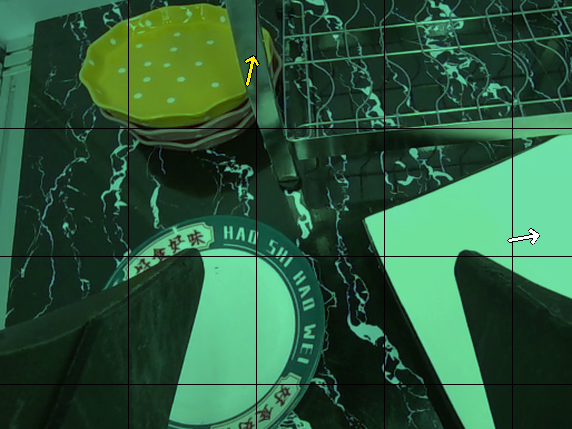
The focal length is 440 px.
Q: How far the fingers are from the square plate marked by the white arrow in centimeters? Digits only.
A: 26.9
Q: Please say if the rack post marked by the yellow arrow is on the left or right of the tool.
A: left
